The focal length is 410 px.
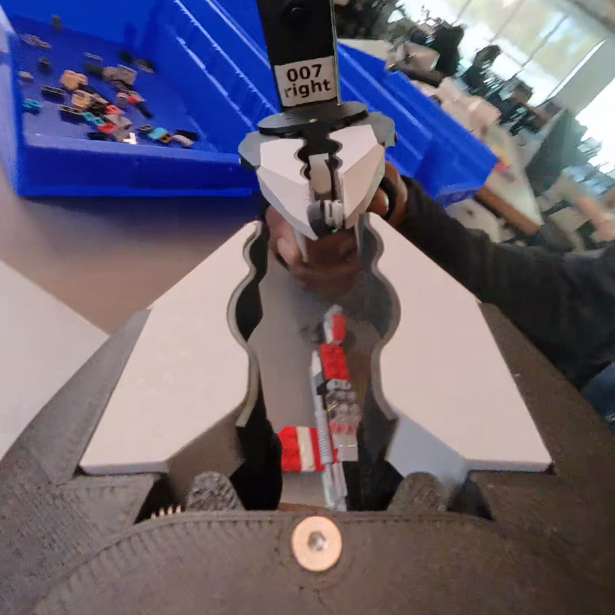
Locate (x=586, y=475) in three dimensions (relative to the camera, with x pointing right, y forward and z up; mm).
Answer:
(42, 63, -24)

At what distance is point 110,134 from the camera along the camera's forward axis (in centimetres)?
32.8

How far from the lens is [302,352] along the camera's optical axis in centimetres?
29.6

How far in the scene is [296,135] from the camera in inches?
9.50

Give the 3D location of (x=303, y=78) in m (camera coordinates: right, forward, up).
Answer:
(-0.002, 0.259, 0.155)

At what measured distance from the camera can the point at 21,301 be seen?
0.707ft

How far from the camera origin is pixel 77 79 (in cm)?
34.9

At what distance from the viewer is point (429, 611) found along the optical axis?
4.8 cm

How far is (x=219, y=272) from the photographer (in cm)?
10.6

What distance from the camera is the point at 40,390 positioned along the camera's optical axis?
0.196 m

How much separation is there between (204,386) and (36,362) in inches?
6.58

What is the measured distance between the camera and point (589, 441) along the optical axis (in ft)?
0.221

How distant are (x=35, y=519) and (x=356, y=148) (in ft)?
0.600

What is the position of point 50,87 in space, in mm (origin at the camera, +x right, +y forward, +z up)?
(-210, 323, 183)
